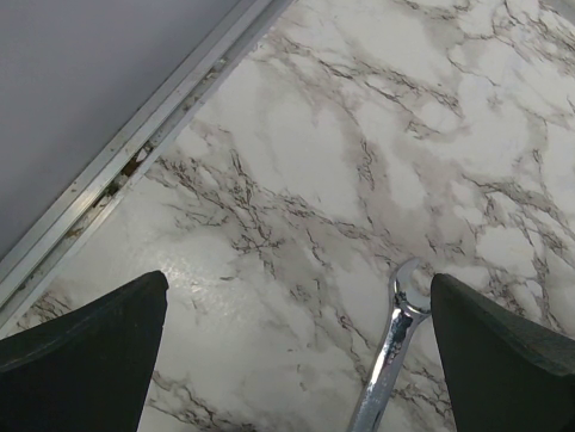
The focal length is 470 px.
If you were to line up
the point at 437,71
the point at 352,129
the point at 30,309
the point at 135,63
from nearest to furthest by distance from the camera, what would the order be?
the point at 30,309, the point at 135,63, the point at 352,129, the point at 437,71

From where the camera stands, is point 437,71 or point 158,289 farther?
point 437,71

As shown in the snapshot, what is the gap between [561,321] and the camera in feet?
1.203

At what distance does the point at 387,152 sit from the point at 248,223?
0.416 feet

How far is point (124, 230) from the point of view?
323 mm

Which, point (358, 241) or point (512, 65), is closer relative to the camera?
point (358, 241)

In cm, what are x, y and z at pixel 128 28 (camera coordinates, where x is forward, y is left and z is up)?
(31.0, 10.2, 12.1)

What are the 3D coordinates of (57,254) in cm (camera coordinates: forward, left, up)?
(32.3, 15.4, -2.6)

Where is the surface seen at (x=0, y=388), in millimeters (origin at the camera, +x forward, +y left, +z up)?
(74, 44, -27)

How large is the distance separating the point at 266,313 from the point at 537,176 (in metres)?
0.265

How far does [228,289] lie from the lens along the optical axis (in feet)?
1.068

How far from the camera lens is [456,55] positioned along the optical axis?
1.344 ft

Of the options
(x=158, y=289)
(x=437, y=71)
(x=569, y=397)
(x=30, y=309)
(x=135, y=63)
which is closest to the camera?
(x=569, y=397)

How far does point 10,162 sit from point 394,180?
0.263 meters

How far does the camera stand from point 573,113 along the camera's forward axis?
0.420m

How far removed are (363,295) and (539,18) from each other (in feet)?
1.081

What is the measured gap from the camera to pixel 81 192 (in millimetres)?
340

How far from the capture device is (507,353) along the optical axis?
85 millimetres

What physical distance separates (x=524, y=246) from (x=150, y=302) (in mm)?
338

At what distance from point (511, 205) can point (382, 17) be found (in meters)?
0.197

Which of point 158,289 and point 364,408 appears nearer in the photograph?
point 158,289

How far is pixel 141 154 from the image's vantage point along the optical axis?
347 mm

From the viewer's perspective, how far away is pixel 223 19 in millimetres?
400
